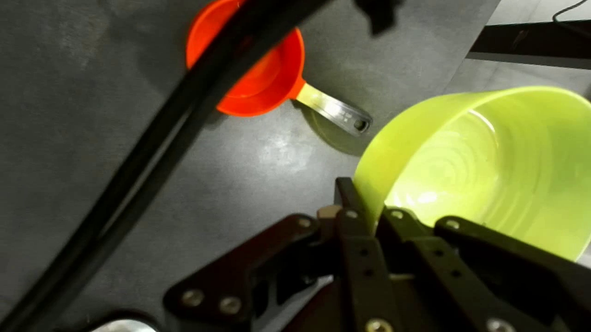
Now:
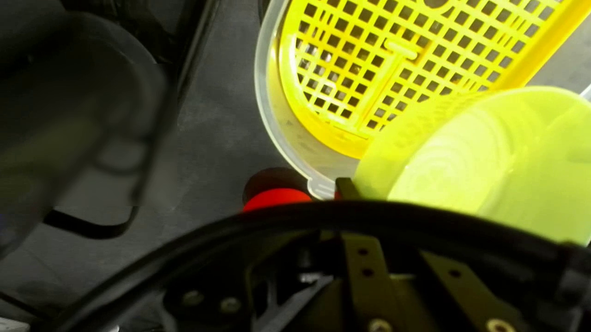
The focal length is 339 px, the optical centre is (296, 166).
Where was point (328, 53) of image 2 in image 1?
out of view
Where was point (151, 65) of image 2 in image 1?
out of view
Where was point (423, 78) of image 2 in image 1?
out of view
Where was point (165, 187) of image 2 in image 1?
[76, 19]
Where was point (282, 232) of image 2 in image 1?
on the gripper
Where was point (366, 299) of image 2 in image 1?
on the gripper
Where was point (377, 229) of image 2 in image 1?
on the gripper
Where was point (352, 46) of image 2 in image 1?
out of view
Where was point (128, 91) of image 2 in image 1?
out of view
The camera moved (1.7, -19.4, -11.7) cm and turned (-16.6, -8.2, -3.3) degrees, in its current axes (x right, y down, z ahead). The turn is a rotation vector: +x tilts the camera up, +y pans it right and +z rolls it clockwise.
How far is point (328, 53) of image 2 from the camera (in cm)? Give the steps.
Match in image 1: out of view, so can't triangulate
Depth by eye ≈ 22.7 cm
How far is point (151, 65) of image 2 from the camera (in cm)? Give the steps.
Match in image 1: out of view, so can't triangulate
Depth by eye ≈ 19.9 cm
